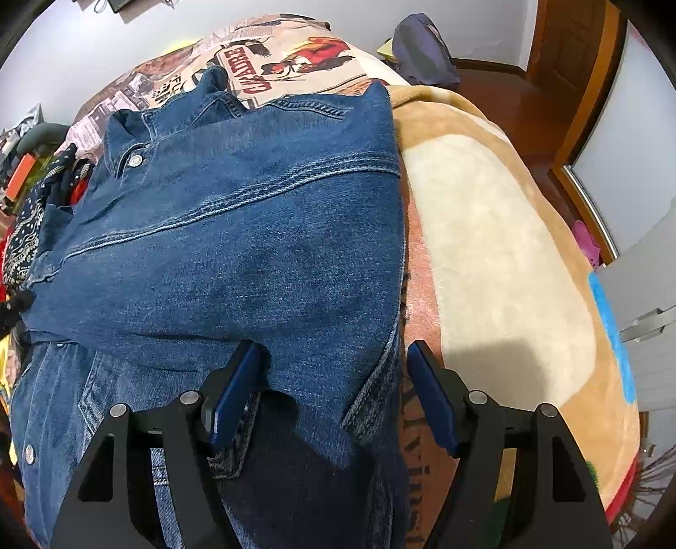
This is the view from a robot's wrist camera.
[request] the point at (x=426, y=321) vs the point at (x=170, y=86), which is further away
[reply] The point at (x=170, y=86)
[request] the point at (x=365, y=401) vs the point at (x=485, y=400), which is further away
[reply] The point at (x=365, y=401)
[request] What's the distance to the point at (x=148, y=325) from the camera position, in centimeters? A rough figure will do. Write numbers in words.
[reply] Eleven centimetres
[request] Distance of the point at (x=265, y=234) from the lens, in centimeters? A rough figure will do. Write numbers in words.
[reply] Twelve centimetres
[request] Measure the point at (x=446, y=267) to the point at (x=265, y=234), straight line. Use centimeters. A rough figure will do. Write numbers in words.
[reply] Nine centimetres
